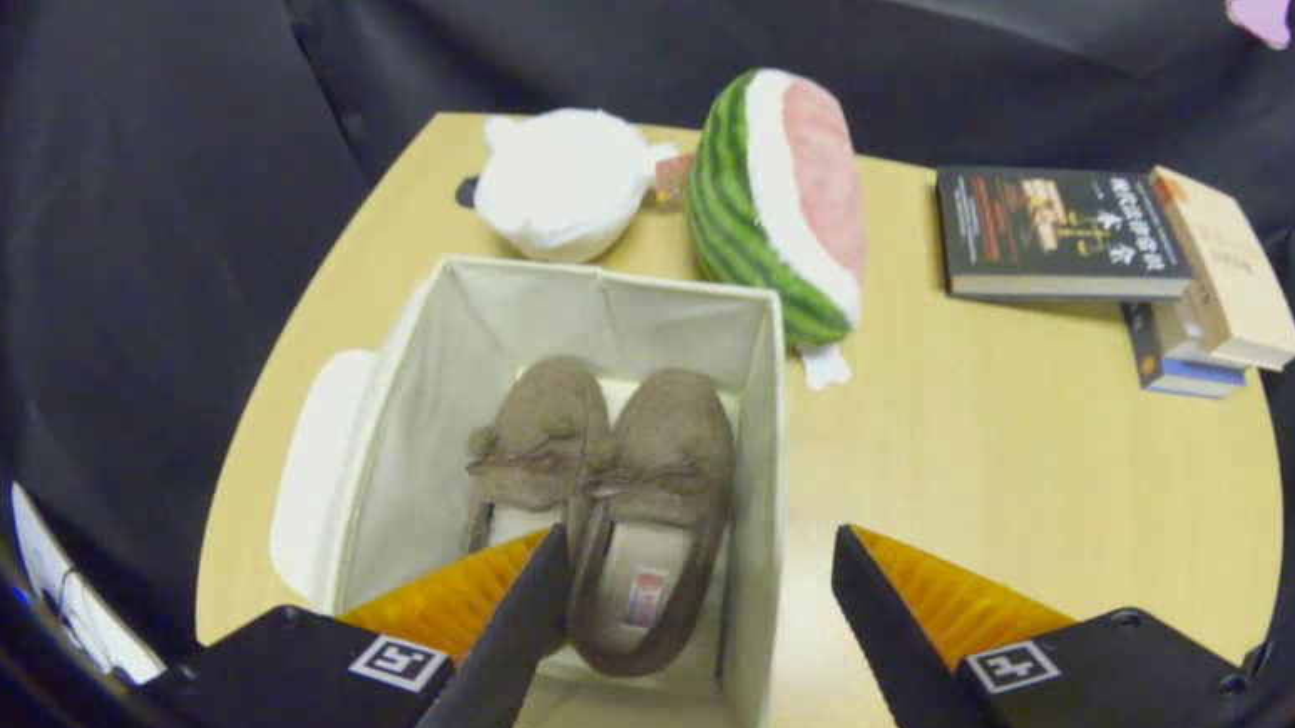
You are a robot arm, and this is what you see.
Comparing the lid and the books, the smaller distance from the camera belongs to the lid.
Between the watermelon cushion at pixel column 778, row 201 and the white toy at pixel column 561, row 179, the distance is 18 cm.
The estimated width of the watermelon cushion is 13 cm.
